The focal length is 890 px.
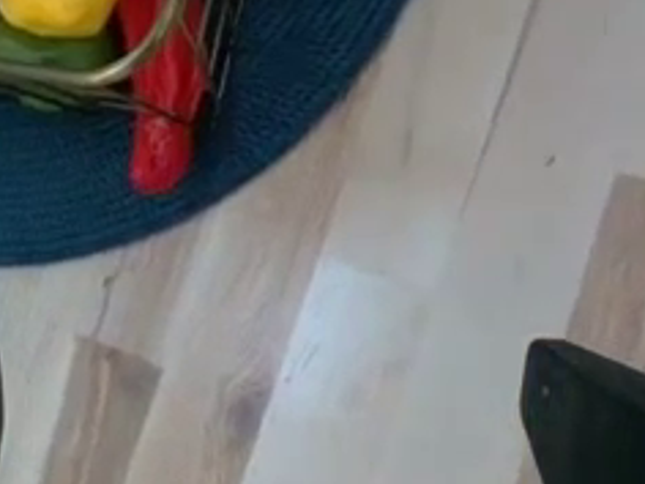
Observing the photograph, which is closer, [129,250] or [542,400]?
[542,400]

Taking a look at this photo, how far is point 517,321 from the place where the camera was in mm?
315

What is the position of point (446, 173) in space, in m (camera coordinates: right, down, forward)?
(0.043, -0.025, 0.329)

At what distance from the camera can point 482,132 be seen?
329 mm

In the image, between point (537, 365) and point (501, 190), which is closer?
point (537, 365)

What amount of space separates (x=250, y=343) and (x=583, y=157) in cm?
13.4

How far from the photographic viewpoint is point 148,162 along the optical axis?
0.324m

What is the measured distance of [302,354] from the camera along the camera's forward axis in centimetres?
32.9

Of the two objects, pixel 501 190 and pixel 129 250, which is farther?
pixel 129 250

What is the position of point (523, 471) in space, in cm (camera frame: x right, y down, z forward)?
(6.4, 7.5, 30.6)

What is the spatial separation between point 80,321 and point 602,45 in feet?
0.723

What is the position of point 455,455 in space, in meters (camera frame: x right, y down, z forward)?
(0.043, 0.072, 0.311)

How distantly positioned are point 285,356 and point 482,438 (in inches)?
2.90

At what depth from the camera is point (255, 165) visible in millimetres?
343

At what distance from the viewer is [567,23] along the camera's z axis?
328 millimetres

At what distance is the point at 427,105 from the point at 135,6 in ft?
0.375

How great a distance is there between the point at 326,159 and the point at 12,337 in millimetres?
149

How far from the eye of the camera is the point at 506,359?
0.313 metres

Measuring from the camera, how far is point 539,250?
0.317 m

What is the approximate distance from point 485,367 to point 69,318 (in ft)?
0.532

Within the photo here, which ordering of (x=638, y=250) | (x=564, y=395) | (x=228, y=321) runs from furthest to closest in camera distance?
(x=228, y=321) → (x=638, y=250) → (x=564, y=395)

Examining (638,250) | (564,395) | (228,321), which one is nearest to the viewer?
(564,395)

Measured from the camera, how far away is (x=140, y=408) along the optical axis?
33.9cm
